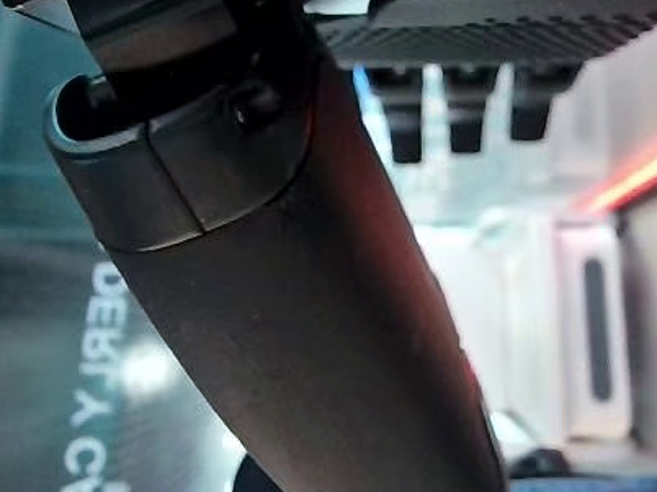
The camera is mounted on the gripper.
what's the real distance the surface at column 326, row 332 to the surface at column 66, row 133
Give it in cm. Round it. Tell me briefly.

Straight line: 4 centimetres.

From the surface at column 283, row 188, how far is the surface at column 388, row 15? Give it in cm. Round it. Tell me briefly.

Straight line: 3 centimetres.

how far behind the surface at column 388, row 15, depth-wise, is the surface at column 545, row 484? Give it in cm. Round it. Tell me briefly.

About 21 centimetres further away.

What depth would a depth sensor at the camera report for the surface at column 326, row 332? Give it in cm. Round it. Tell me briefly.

Roughly 7 centimetres.

